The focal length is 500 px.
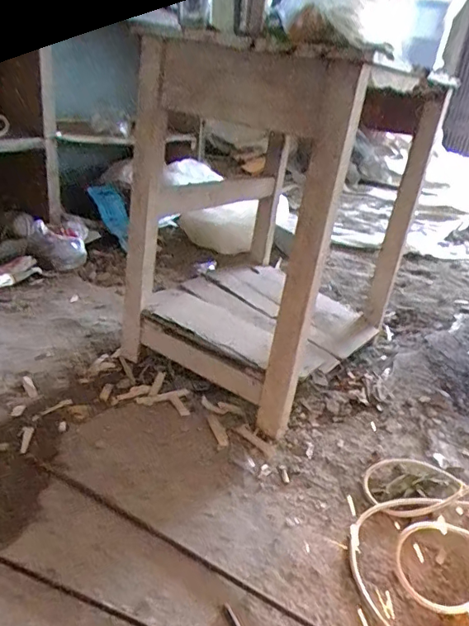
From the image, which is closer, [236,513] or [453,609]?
[453,609]

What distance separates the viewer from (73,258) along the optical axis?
1.731m

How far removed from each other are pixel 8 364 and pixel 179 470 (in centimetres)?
52.2

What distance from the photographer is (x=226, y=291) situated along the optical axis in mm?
1361

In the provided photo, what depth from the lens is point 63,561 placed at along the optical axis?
29.03 inches

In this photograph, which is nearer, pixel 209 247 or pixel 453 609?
pixel 453 609

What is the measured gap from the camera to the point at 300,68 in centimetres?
80.4

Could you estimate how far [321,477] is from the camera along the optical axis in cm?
94.2

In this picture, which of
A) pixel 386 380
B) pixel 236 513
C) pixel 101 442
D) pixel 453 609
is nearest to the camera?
pixel 453 609

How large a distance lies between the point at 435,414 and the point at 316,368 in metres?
0.316

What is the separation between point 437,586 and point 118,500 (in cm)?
52.4

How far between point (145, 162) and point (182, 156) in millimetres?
1321

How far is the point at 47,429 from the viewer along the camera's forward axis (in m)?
0.973

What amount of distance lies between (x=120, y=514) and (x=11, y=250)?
119.7 centimetres

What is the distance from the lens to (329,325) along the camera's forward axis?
1.349m

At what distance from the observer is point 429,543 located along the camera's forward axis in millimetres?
819

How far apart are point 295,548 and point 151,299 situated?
0.689 metres

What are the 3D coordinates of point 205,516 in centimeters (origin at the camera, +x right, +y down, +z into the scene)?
(-4.9, 33.8, 83.2)

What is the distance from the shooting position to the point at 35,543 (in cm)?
75.6

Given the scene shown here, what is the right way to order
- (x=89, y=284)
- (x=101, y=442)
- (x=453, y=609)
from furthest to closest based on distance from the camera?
(x=89, y=284) > (x=101, y=442) > (x=453, y=609)

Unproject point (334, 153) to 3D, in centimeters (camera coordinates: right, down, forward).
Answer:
(15.5, -24.7, 77.2)

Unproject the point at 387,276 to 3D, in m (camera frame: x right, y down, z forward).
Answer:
(0.412, -0.099, 1.347)

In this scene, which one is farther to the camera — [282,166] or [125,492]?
[282,166]
